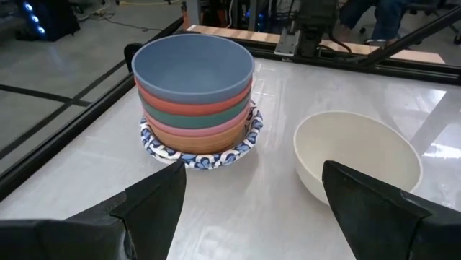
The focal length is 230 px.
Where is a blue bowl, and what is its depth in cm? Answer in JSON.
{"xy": [192, 68], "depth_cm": 36.2}
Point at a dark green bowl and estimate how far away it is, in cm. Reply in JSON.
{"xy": [178, 121], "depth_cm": 28.3}
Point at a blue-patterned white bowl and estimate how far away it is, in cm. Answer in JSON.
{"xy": [204, 162], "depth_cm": 31.3}
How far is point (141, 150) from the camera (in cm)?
39.3
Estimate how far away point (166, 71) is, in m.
0.338
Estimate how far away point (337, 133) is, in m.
0.373
